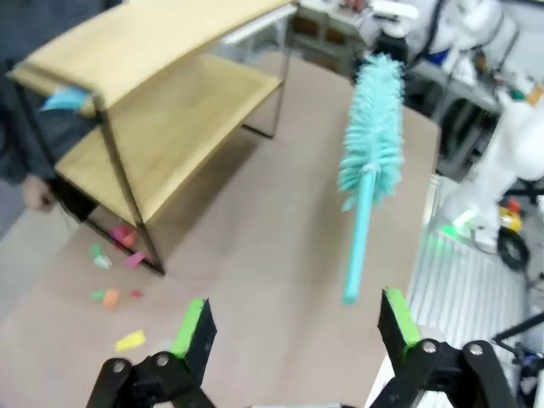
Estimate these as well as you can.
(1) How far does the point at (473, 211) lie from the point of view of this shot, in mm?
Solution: 753mm
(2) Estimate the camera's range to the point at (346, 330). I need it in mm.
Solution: 483mm
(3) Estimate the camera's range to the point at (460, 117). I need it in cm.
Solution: 205.9cm
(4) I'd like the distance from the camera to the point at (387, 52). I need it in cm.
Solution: 46.7cm
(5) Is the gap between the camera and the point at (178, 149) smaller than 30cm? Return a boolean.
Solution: False
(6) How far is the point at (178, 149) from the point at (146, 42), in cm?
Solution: 18.3cm
